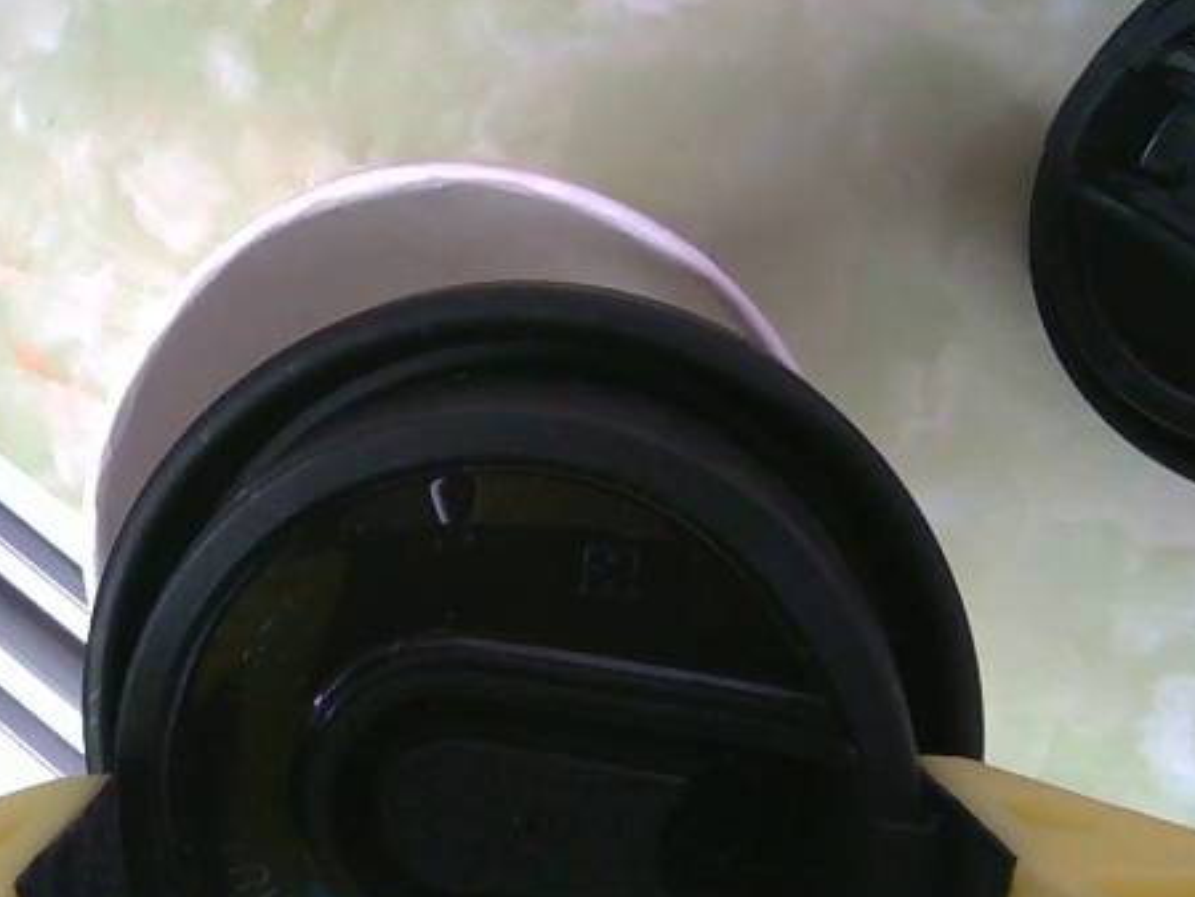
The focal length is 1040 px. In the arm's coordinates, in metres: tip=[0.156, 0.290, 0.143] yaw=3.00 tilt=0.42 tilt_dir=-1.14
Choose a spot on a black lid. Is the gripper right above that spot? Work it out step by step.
Black lid: pixel (1185, 187)
Spot straight below the gripper: (511, 820)
Offset right in the picture ≈ 0.083 m
Offset up in the picture ≈ 0.062 m
Picture right, in the arm's axes = (cos(yaw), sin(yaw)) = (cos(3.00), sin(3.00)) = (-0.990, 0.141)
Picture up, in the arm's axes = (-sin(yaw), cos(yaw)) = (-0.141, -0.990)
Move = offset right × picture right + offset up × picture up = 0.083 × (-0.990, 0.141) + 0.062 × (-0.141, -0.990) = (-0.091, -0.050) m
Target = tip + move = (0.156, 0.290) + (-0.091, -0.050) = (0.065, 0.240) m
Distance to move = √((-0.091)² + (-0.050)²) = 0.104 m
Lined up (within 0.02 m)? 0.104 ≥ 0.02, so no
